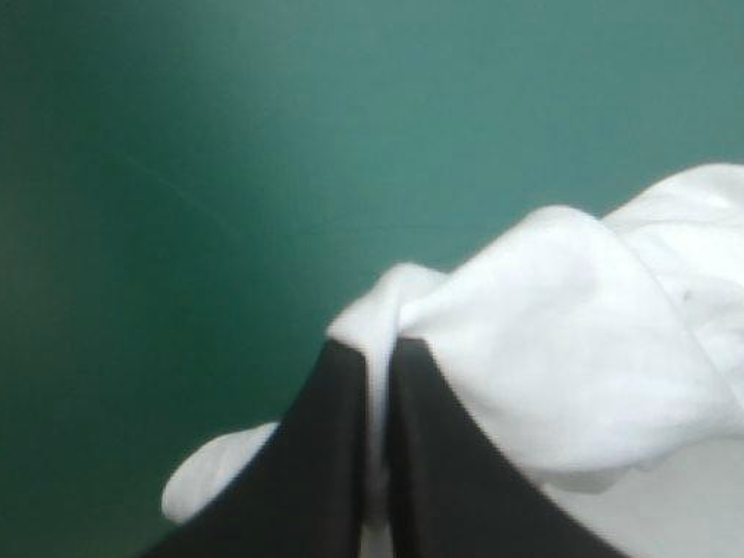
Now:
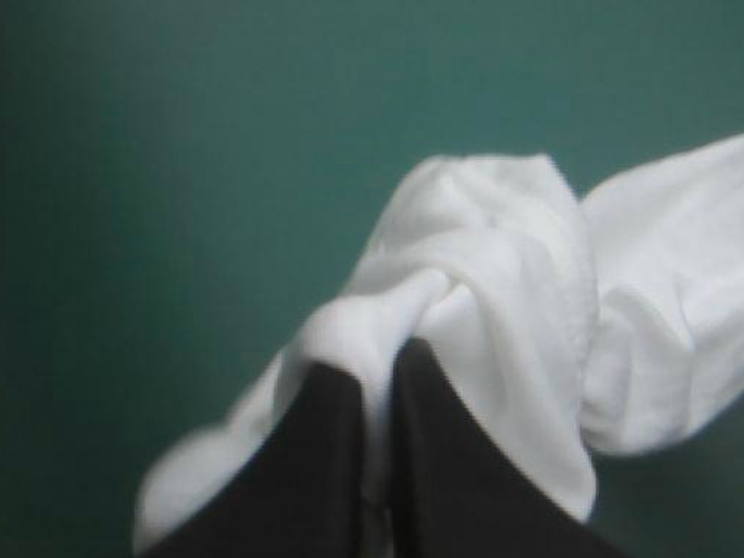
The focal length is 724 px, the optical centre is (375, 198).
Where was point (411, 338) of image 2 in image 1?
moved
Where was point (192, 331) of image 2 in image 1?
[256, 353]
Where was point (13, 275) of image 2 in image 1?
[62, 300]
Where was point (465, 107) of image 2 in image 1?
[562, 53]
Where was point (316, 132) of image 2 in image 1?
[379, 104]
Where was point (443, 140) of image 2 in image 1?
[536, 98]
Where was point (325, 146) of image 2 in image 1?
[390, 120]
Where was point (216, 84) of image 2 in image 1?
[260, 55]
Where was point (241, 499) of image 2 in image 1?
on the gripper
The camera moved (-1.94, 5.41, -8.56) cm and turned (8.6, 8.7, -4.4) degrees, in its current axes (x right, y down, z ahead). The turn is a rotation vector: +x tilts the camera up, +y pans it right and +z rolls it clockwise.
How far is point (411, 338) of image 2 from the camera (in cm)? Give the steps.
Match in image 1: it moved, so can't triangulate
Estimated depth ≈ 11.7 cm
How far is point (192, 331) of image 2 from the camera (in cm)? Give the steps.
Match in image 1: (256, 353)
Lens distortion: small
Corrected for the turn = (256, 353) rotated by (-8.6, -8.7, 4.4) degrees = (114, 465)
Shift in y = 465 - 331 = 134 px
Pixels from centre = 465 - 198 = 267 px
Depth = (focal length · move down - pixels from centre · move ahead) / shift = (724 · 5.41 - 267 · (-8.56)) / 134 = (3916.84 - (-2285.52)) / 134 = 6202.36 / 134 = 46.3 cm
